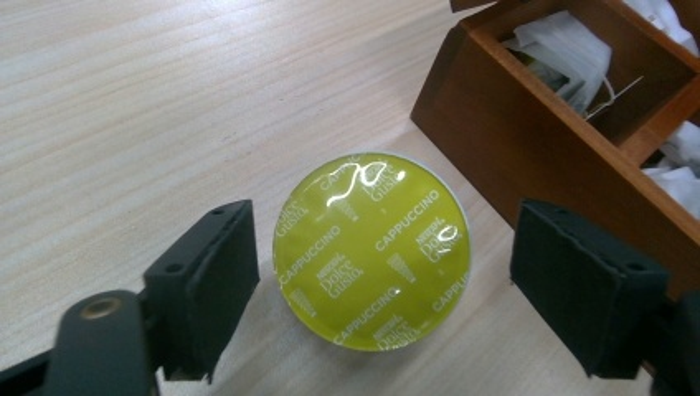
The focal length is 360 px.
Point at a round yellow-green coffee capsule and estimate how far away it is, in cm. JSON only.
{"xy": [372, 248], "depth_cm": 9.6}
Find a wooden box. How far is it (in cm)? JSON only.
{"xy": [529, 152], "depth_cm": 12.0}
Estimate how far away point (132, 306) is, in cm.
6.1
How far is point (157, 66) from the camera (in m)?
0.154
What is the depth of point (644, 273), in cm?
5.4
